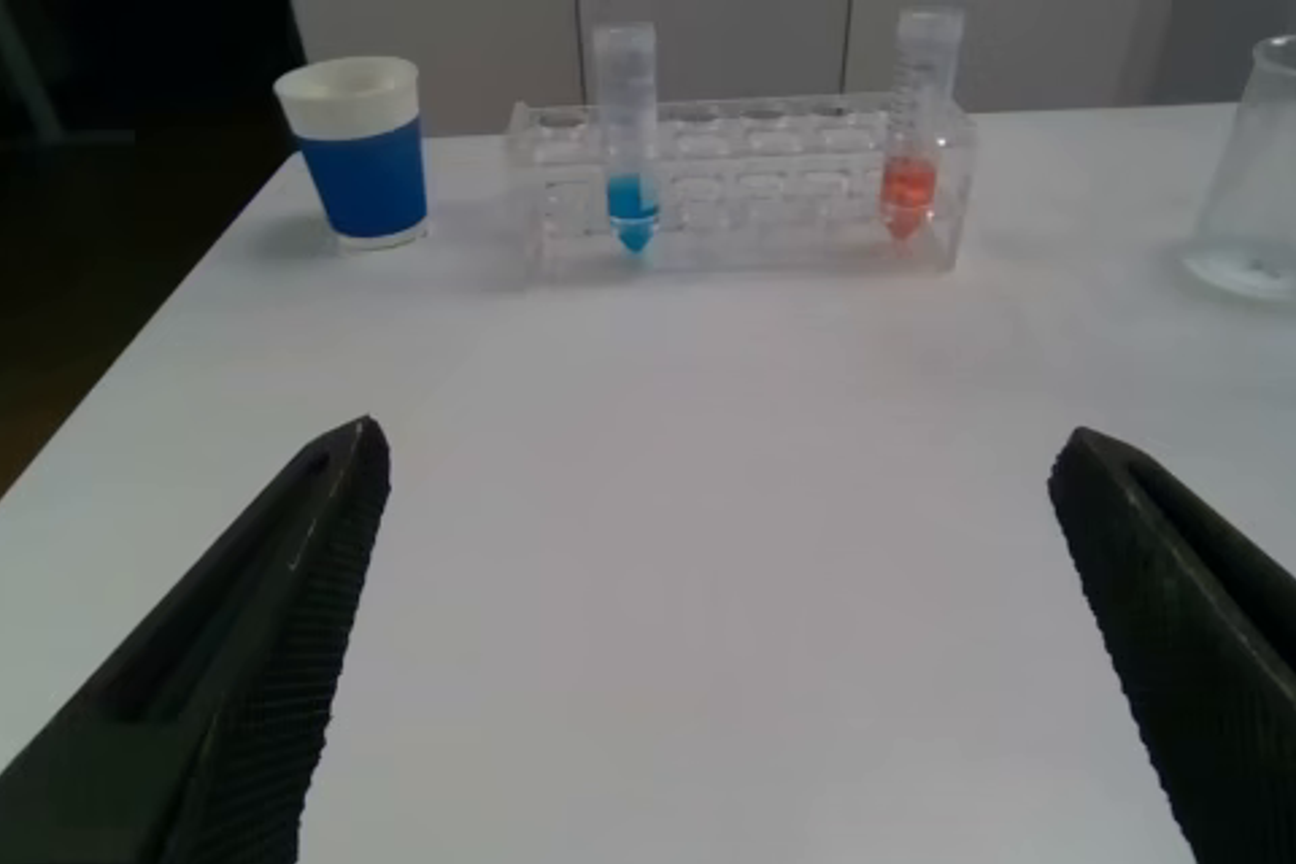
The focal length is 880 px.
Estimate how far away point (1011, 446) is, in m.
0.35
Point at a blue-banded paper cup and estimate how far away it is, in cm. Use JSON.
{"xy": [349, 98], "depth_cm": 45.8}
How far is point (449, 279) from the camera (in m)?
0.49
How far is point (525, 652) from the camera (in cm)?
28.3
